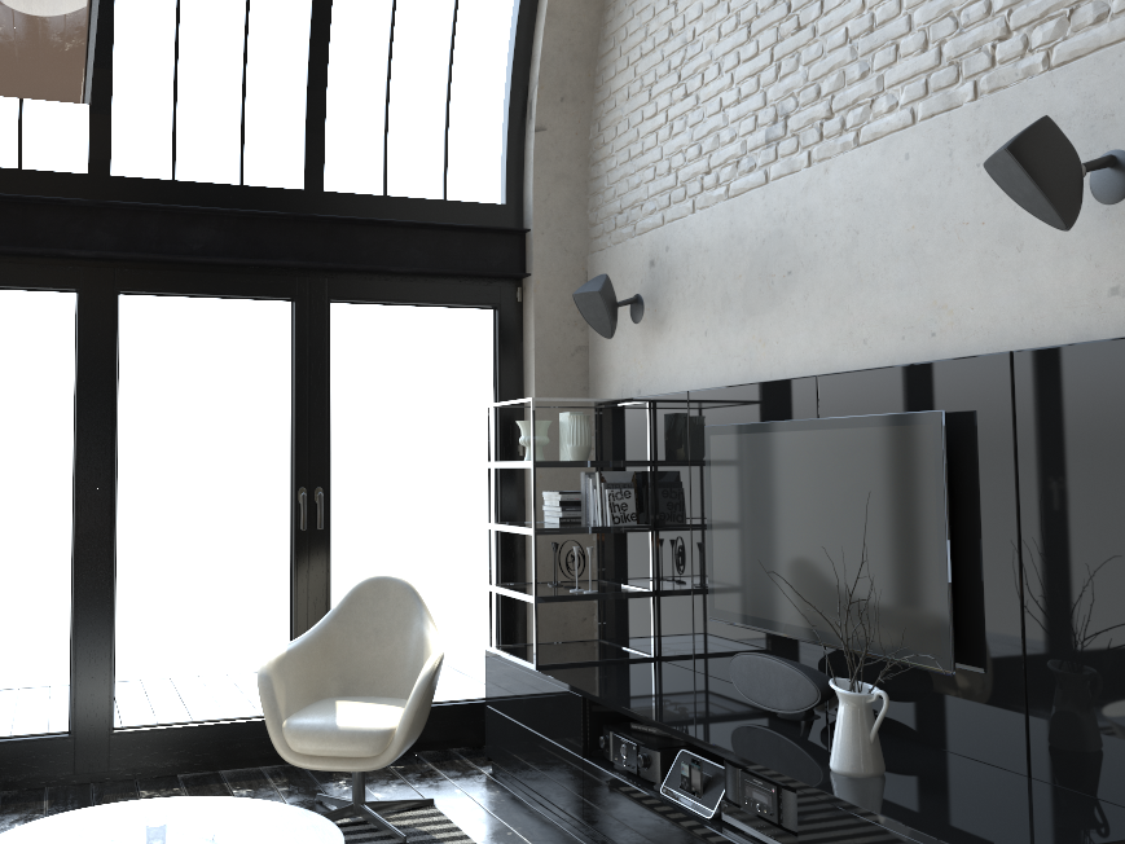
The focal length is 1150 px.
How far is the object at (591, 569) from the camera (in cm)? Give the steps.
Opposite edges: (592, 546), (593, 592)
True size: about 20.3 cm
Apparent size = sqrt((593 - 592)^2 + (592 - 546)^2) = 46 px
Distance = focal length * true size / apparent size = 1150 * 20.3 / 46 = 507.5 cm
